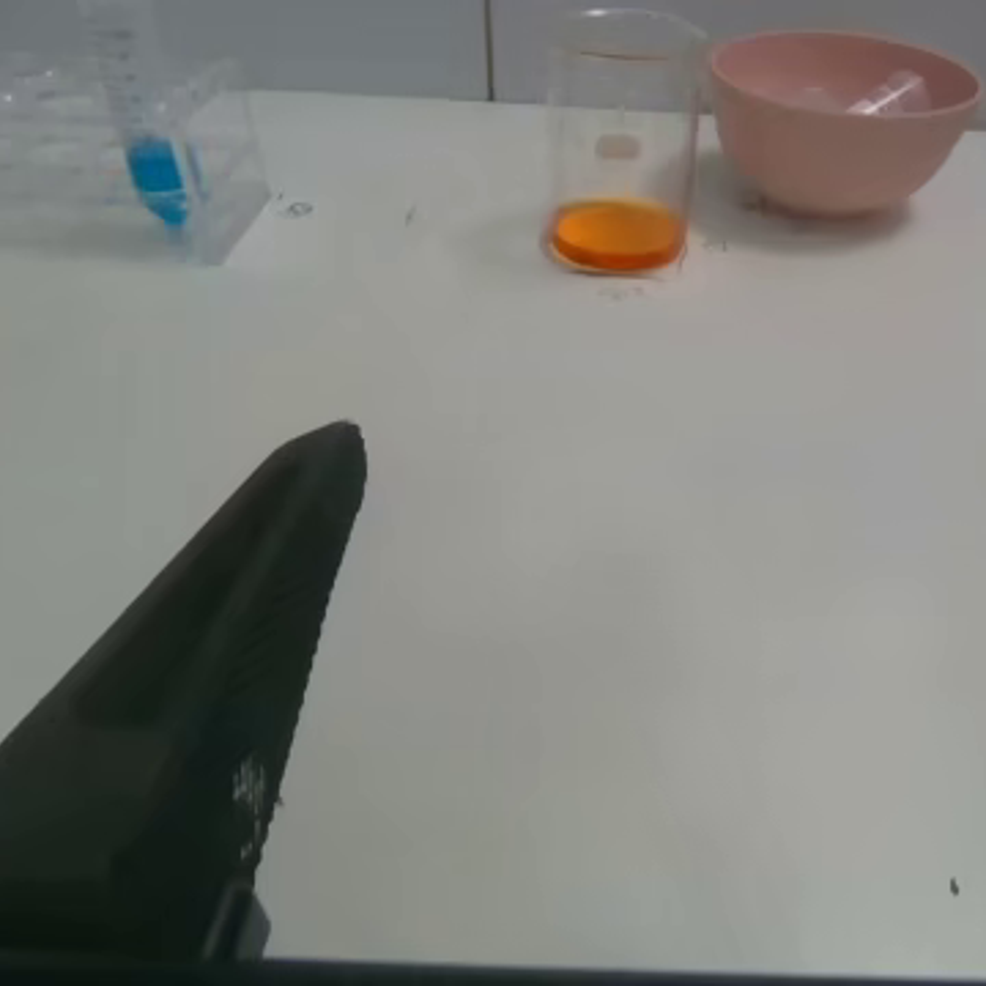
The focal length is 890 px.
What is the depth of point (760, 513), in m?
0.322
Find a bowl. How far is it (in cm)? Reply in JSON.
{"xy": [833, 162], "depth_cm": 45.2}
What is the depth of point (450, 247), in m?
0.468
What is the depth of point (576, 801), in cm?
23.5
